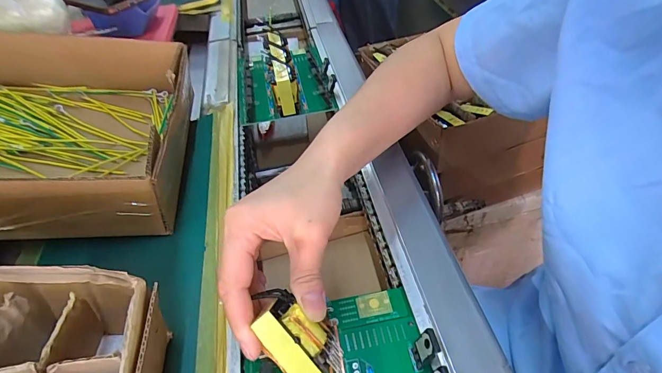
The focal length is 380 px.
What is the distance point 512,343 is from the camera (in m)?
0.387

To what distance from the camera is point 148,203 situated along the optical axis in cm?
30.8

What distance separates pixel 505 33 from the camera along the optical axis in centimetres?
29.6

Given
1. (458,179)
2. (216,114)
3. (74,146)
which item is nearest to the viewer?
(74,146)

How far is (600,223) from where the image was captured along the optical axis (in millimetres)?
228

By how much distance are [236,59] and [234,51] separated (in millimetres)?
29

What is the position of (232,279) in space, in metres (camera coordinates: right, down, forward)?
(-0.057, 0.054, 0.220)

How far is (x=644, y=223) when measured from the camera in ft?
0.687

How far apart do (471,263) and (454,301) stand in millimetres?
539

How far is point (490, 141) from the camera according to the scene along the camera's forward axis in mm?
509

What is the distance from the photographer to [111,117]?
17.55 inches

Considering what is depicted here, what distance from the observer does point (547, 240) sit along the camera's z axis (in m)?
0.259

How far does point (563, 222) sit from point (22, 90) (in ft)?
1.841

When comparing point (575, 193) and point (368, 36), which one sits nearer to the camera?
point (575, 193)

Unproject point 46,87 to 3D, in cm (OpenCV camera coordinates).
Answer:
(-34.4, -12.0, 46.2)

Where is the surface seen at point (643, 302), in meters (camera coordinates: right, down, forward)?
(0.171, 0.063, 0.209)

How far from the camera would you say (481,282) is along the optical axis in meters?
0.852

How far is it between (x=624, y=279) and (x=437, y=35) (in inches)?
10.06

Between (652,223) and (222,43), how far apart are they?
613 millimetres

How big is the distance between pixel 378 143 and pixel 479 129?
8.81 inches

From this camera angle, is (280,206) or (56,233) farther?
(56,233)

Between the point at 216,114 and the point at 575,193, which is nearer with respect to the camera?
the point at 575,193

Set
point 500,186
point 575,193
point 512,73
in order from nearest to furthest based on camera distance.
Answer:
point 575,193
point 512,73
point 500,186
